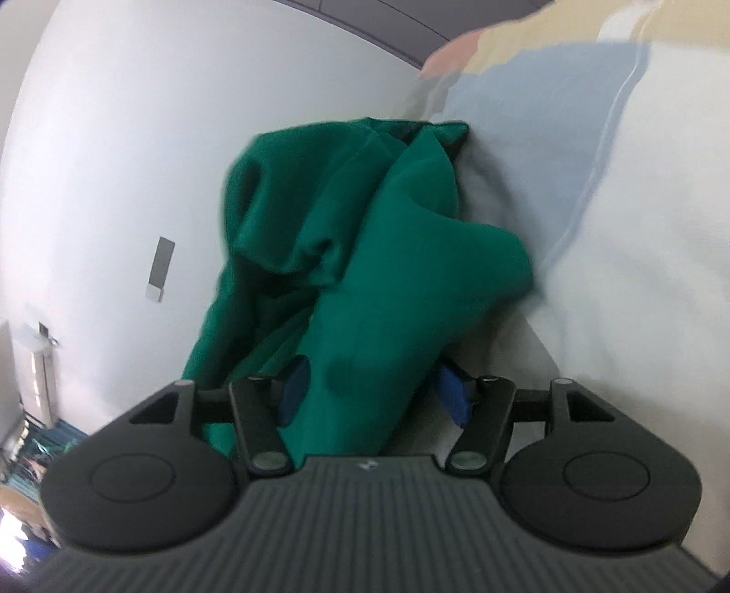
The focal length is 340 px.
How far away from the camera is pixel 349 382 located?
0.126 meters

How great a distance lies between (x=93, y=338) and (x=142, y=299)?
1.600ft

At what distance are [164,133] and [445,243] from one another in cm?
164.4

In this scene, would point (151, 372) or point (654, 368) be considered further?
point (151, 372)

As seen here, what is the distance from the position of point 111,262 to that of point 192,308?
0.523m

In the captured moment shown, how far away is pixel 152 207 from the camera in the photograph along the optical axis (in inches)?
53.71

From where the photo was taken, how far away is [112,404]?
1671mm

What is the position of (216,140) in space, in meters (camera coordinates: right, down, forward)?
(-0.709, -0.638, 1.351)

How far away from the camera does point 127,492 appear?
0.038 m

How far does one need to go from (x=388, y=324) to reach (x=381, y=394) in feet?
0.090

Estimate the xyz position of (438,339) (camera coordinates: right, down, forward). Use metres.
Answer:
(0.025, 0.022, 0.119)

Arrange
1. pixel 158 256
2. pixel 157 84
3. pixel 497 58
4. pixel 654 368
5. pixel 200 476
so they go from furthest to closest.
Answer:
pixel 158 256
pixel 157 84
pixel 497 58
pixel 654 368
pixel 200 476

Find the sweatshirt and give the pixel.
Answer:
(365, 283)

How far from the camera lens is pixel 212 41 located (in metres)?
1.150

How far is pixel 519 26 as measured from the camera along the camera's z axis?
20.0 centimetres

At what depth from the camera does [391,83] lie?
1463 mm

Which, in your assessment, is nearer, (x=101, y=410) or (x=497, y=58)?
(x=497, y=58)

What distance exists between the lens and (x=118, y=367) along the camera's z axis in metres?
1.591
